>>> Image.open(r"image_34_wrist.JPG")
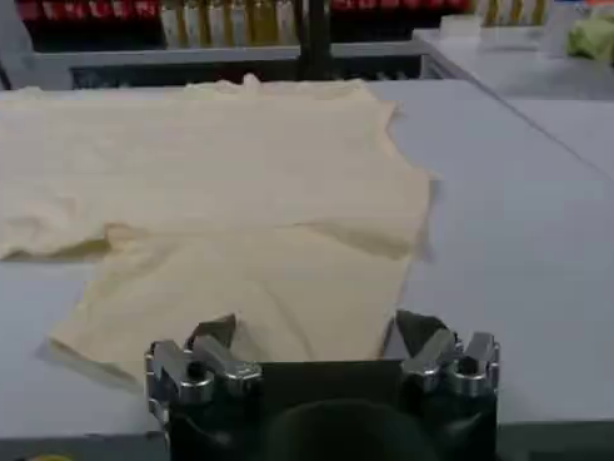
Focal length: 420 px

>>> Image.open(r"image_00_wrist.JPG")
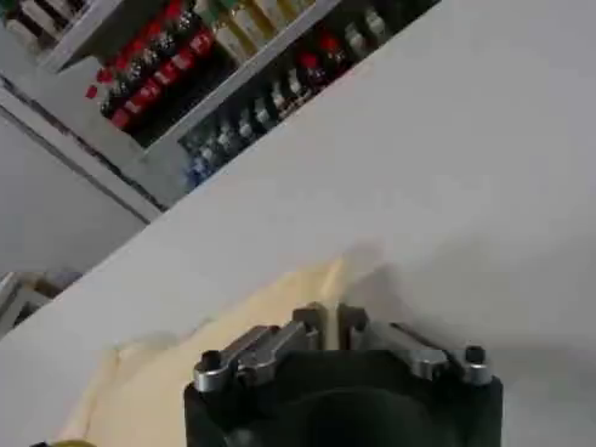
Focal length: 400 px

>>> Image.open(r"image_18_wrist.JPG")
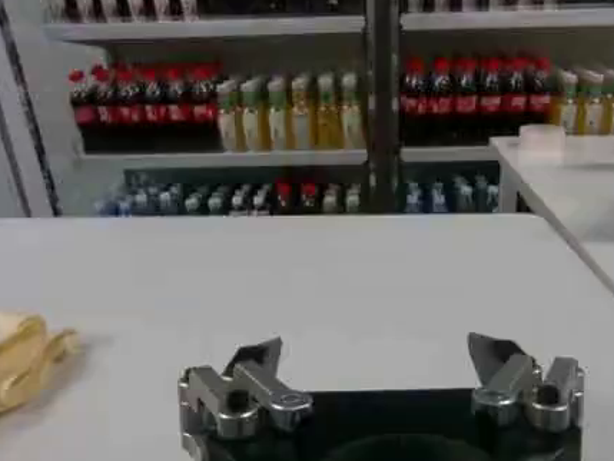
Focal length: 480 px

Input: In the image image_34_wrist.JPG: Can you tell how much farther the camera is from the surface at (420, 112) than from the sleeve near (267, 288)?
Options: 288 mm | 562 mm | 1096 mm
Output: 288 mm
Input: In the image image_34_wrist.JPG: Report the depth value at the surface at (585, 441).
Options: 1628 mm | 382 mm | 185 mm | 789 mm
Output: 185 mm
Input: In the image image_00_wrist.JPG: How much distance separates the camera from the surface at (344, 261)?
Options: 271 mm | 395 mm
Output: 271 mm
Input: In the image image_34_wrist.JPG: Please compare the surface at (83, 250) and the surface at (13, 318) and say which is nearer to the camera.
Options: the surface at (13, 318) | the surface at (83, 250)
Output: the surface at (13, 318)
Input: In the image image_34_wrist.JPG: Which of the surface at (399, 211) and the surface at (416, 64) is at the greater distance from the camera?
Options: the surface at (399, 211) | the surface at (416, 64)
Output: the surface at (416, 64)
